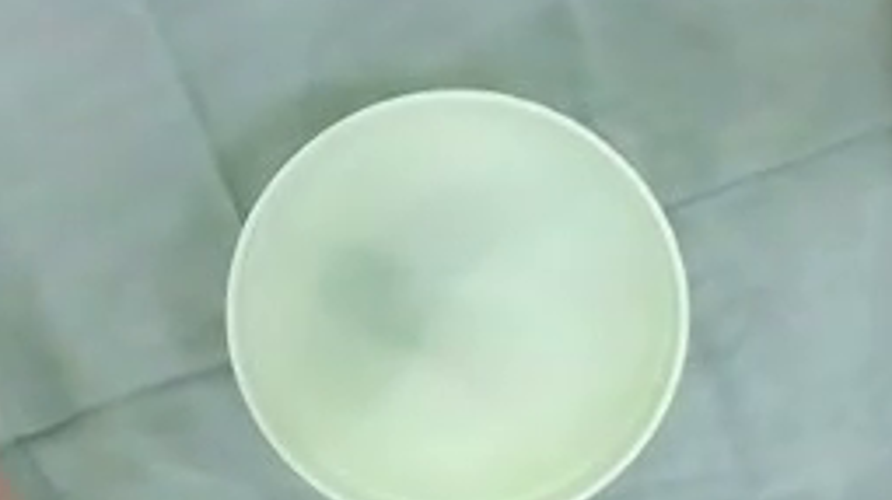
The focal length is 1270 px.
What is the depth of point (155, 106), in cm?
33.9
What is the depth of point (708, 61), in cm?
34.4
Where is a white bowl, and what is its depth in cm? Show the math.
Pixel: (459, 295)
Opposite edges: (229, 312), (687, 312)
Size in pixels = 687 - 229 = 458 px
Physical size: about 11.7 cm
Distance from the camera = focal length * physical size / size in pixels = 1270 * 11.7 / 458 = 32.4 cm
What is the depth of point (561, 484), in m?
0.334
